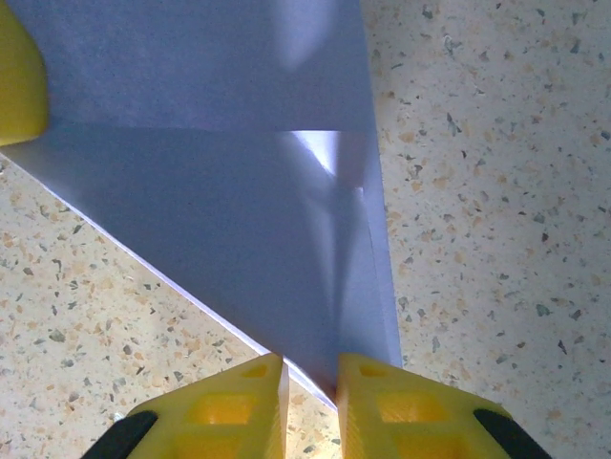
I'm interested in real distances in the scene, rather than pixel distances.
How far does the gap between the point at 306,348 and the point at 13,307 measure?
0.283 feet

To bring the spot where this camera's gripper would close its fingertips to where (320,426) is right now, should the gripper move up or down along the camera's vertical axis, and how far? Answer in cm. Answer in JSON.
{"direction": "down", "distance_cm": 2.1}

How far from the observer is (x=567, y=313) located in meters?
0.107

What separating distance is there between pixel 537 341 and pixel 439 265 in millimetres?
36

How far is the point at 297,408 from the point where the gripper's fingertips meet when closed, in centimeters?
2.1

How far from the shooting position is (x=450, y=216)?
0.355 feet

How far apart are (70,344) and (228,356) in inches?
1.81

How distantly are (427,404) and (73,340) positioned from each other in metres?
0.097

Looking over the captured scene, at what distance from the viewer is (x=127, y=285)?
0.107 m

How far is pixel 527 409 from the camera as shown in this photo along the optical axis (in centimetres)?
10.7

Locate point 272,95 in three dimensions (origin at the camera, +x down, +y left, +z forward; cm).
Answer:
(-3.7, 0.9, 9.9)

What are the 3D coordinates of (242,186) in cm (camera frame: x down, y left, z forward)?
(-1.2, 1.6, 9.4)

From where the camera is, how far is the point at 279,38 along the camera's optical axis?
10.0 centimetres

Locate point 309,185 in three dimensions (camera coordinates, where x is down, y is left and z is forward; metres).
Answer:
(-0.012, -0.001, 0.098)

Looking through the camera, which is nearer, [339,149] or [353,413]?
[353,413]

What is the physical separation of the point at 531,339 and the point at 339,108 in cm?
8.6

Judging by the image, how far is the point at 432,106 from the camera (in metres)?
0.109

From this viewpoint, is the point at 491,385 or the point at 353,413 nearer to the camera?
the point at 353,413

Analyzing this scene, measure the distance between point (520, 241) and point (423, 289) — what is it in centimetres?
3.2

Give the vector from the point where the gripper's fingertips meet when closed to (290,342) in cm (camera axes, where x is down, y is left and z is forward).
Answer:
(-0.7, 0.5, 0.1)

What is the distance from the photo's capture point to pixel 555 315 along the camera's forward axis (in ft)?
0.353

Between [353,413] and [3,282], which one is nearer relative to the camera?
[353,413]

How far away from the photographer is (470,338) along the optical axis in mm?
107

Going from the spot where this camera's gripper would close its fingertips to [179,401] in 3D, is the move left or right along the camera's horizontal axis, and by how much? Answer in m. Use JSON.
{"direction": "left", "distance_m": 0.025}

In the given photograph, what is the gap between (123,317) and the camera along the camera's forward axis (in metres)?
0.107
